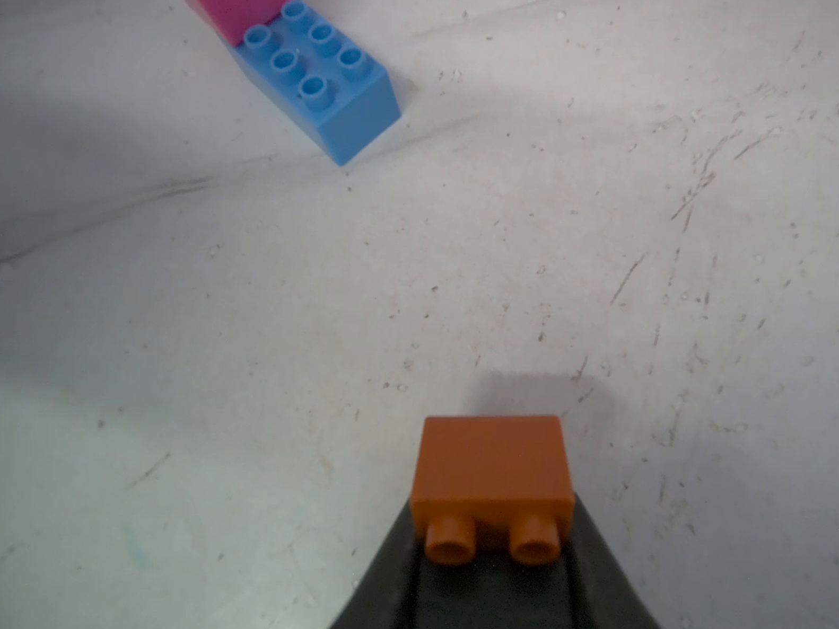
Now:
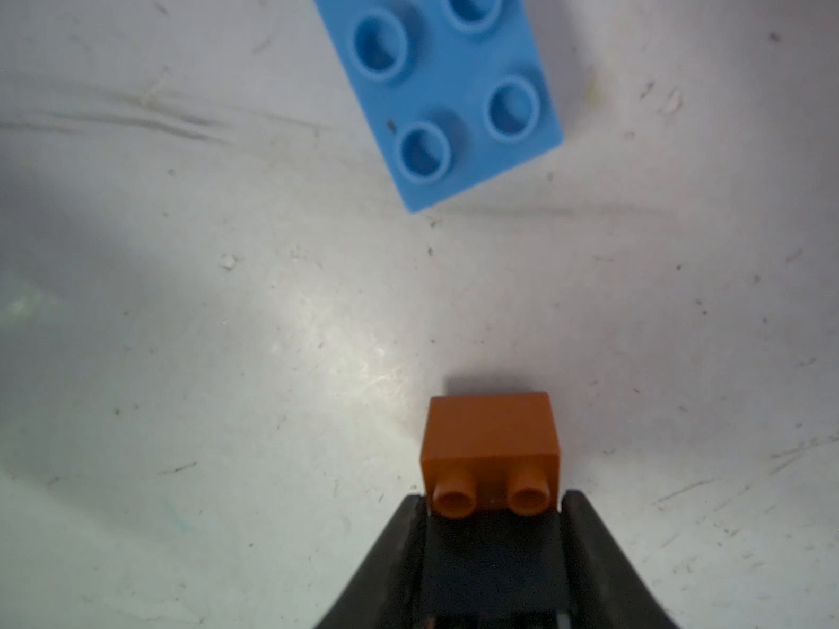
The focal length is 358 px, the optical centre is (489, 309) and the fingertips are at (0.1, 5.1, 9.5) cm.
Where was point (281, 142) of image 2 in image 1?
[249, 171]
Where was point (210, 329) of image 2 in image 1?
[196, 306]
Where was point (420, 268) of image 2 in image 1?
[346, 200]
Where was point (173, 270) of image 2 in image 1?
[174, 273]
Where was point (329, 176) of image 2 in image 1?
[278, 175]
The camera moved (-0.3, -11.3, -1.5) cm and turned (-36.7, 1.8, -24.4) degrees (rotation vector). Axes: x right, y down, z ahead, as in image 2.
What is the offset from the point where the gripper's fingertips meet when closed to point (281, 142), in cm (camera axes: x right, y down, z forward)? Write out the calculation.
In image 1: (249, 171)
Lens distortion: small
With the camera's turn undone = (249, 171) rotated by (36.7, -1.8, 24.4) degrees = (220, -526)
Disparity in y = -526 − 142 = -668 px
Pixels from centre = -526 − 309 = -835 px
Depth = (focal length × move down − pixels from centre × move ahead) ÷ disparity = (358 × (-11.3) − (-835) × (-1.5)) ÷ (-668) = (-4045.4 − 1252.5) ÷ (-668) = -5297.9 ÷ (-668) = 7.9 cm
Right of the camera ≈ -4.6 cm
Down from the camera ≈ -3.4 cm
Offset = (right, down, depth) − fingertips = (-4.6, -3.4, 7.9) − (0.1, 5.1, 9.5) = (-4.7, -8.5, -1.6) cm
Is that point where the fingertips would close? no
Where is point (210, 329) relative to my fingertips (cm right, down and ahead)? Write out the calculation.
In image 1: (196, 306)
Lens distortion: small
With the camera's turn undone = (196, 306) rotated by (36.7, -1.8, 24.4) degrees = (146, -171)
Disparity in y = -171 − 329 = -500 px
Pixels from centre = -171 − 309 = -480 px
Depth = (focal length × move down − pixels from centre × move ahead) ÷ disparity = (358 × (-11.3) − (-480) × (-1.5)) ÷ (-500) = (-4045.4 − 720) ÷ (-500) = -4765.4 ÷ (-500) = 9.5 cm
Right of the camera = (x − centre x) × depth ÷ focal length = (210 − 489) × 9.5 ÷ 358 = -7.4 cm
Down from the camera = (y − centre y) × depth ÷ focal length = (329 − 309) × 9.5 ÷ 358 = 0.5 cm
Offset = (right, down, depth) − fingertips = (-7.4, 0.5, 9.5) − (0.1, 5.1, 9.5) = (-7.5, -4.6, 0.0) cm
Is that point where the fingertips would close? no
